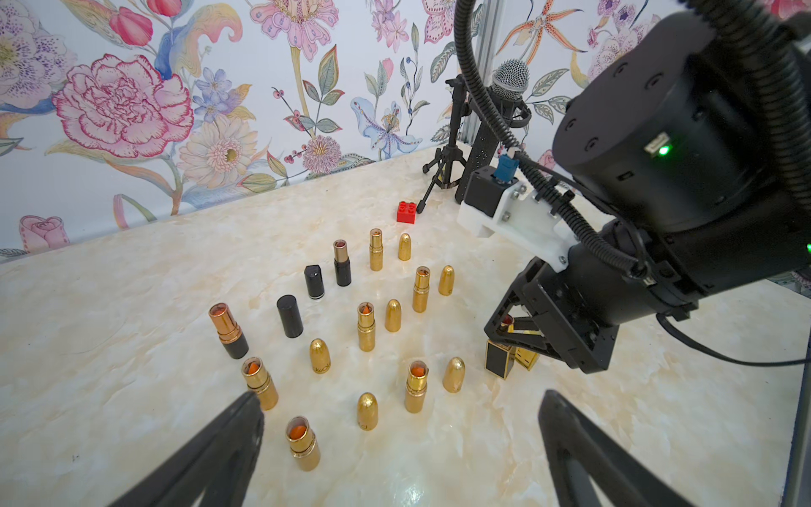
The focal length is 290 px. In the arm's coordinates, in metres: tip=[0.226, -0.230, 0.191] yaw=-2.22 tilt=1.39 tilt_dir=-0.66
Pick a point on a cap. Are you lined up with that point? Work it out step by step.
Cap: at (454, 375)
Going straight down, the gripper lands: below the picture
Error right in the picture ≈ 0.060 m
Error up in the picture ≈ 0.103 m
Picture right, in the arm's axes = (cos(yaw), sin(yaw)) = (cos(-2.22), sin(-2.22)) = (-0.605, -0.797)
Picture up, in the arm's axes = (-sin(yaw), cos(yaw)) = (0.797, -0.605)
Move = error right × picture right + error up × picture up = 0.060 × (-0.605, -0.797) + 0.103 × (0.797, -0.605) = (0.046, -0.110) m
Goal = tip + move = (0.226, -0.230) + (0.046, -0.110) = (0.272, -0.340) m
Distance to move = √(0.046² + (-0.110)²) = 0.119 m
Lined up (within 0.02 m)? 0.119 ≥ 0.02, so no
